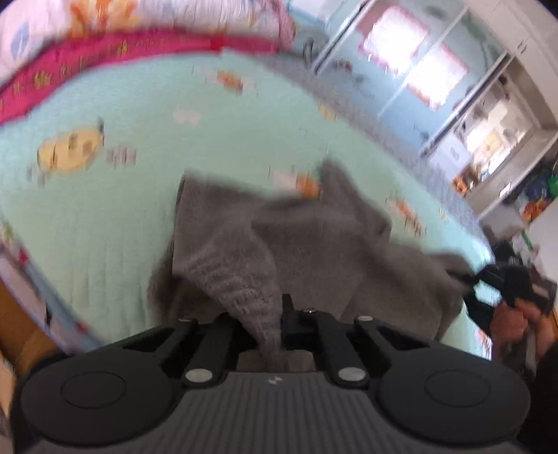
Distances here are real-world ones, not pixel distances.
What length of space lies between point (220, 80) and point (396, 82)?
6.781ft

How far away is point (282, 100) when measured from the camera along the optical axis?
2.131ft

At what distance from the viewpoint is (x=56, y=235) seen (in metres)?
0.165

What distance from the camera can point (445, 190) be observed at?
121.5 centimetres

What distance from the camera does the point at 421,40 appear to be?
1499mm

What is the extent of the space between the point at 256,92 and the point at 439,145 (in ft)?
7.309

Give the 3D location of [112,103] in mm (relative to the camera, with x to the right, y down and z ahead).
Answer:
(-251, -207, 304)

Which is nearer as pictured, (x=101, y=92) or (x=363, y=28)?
(x=101, y=92)

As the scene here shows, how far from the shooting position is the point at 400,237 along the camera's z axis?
19.38 inches

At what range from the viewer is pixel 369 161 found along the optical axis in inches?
27.22

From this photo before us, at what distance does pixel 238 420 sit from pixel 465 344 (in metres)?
0.552

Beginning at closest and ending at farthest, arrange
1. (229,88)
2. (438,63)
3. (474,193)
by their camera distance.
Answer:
(229,88) → (438,63) → (474,193)

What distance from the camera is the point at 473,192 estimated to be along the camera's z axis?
102.80 inches

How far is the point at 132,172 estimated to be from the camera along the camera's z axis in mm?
252

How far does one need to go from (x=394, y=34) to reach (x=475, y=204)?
2.097 meters

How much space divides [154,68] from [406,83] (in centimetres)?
225.9

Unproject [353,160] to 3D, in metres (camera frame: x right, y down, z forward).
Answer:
(0.202, -0.195, 0.621)

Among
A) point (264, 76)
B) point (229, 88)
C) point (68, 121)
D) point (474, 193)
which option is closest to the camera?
point (68, 121)

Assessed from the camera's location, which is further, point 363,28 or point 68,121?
point 363,28

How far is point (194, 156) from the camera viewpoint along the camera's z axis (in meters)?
0.323

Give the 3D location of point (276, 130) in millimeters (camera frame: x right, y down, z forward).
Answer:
(4, -218, 501)

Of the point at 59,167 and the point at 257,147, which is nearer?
the point at 59,167

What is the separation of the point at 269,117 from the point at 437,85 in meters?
2.221
